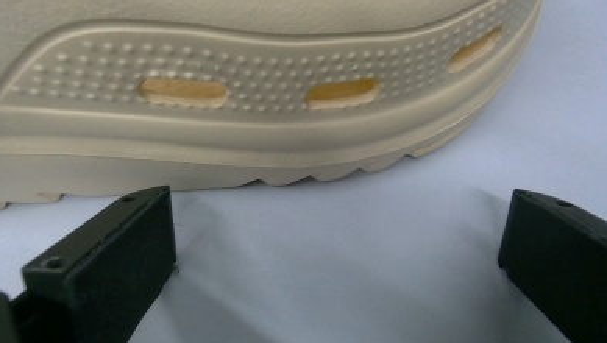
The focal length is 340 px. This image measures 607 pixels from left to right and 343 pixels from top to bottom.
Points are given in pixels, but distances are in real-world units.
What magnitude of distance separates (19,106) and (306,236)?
0.307 feet

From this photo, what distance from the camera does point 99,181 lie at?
0.388 ft

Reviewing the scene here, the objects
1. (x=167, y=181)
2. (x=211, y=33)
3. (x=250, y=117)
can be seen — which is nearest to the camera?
(x=211, y=33)

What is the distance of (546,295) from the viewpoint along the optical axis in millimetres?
80

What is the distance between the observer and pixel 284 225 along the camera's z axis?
0.418 ft

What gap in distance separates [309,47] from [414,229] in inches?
3.11

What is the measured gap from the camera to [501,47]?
11.0cm

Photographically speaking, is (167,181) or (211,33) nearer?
(211,33)

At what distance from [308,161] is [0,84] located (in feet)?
0.277

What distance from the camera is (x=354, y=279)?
0.118 meters

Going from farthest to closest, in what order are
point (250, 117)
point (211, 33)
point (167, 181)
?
point (167, 181) → point (250, 117) → point (211, 33)

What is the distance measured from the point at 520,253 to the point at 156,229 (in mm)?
93

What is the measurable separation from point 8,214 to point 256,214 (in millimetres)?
96

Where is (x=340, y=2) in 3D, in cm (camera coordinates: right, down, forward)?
(0.8, -3.8, 7.6)

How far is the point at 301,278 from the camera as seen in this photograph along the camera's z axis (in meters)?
0.119

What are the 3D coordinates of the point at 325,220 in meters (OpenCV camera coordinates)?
(0.008, 0.019, 0.128)

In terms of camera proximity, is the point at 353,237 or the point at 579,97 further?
the point at 579,97

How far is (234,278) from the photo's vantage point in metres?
0.119

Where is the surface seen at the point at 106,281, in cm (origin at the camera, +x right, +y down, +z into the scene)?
(-3.8, 2.1, 6.4)

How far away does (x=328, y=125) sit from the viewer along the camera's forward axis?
0.106 meters

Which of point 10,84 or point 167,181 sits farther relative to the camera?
point 167,181

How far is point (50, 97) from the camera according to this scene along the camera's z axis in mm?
86

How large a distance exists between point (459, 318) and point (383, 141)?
0.065 metres
